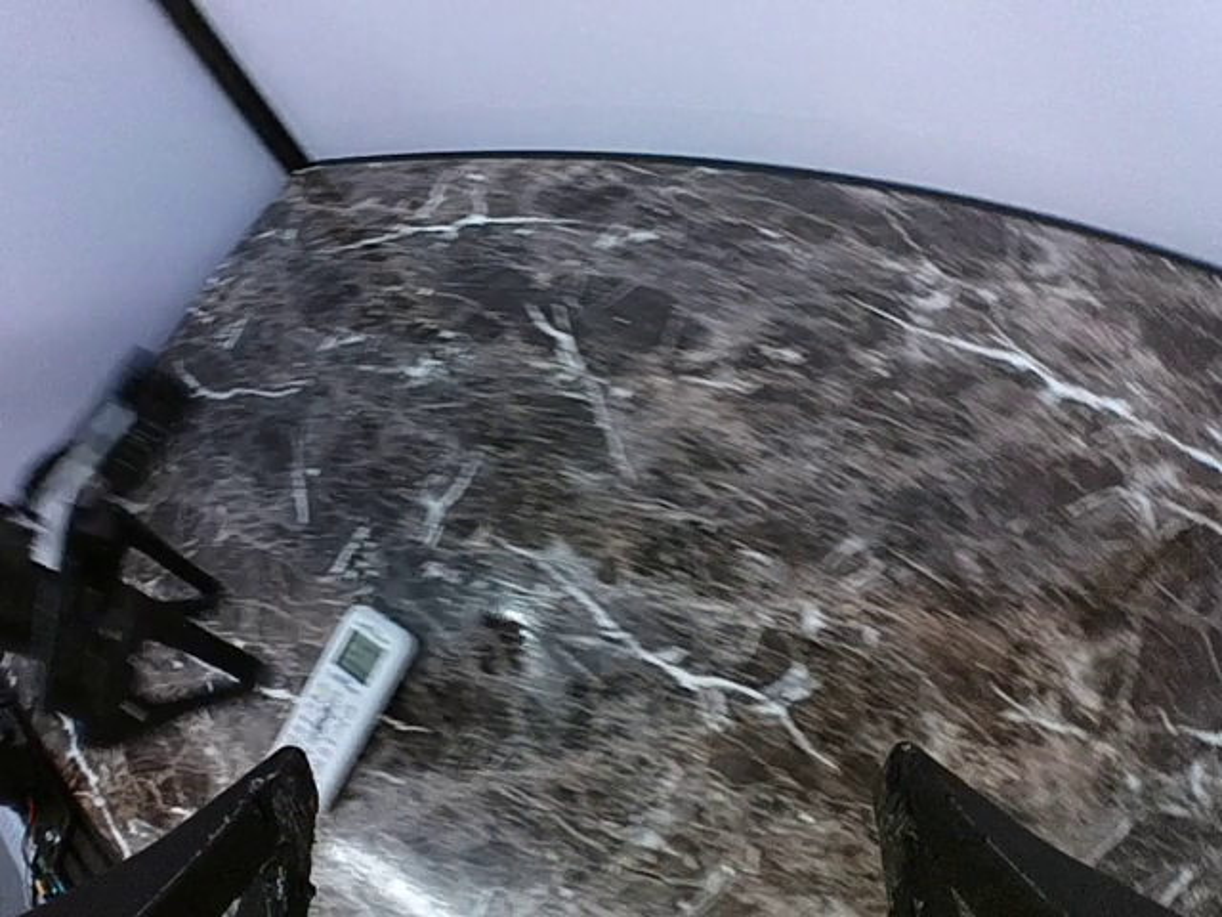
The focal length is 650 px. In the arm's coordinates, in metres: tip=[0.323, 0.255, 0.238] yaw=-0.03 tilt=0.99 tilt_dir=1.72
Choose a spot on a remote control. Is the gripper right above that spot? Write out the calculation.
Remote control: at (358, 673)
Spot straight below the gripper: (720, 793)
Offset right in the image ~ -0.199 m
Offset up in the image ~ 0.064 m
Image right, in the arm's axes = (cos(yaw), sin(yaw)) = (cos(-0.03), sin(-0.03)) = (1.000, -0.030)
Image up, in the arm's axes = (-sin(yaw), cos(yaw)) = (0.030, 1.000)
Move = offset right * image right + offset up * image up = -0.199 * (1.000, -0.030) + 0.064 * (0.030, 1.000) = (-0.197, 0.070) m
New position = tip + move = (0.323, 0.255) + (-0.197, 0.070) = (0.126, 0.325) m
Distance to move = sqrt((-0.197)**2 + 0.070**2) = 0.209 m
Lined up (within 0.02 m)? 0.209 >= 0.02, so no
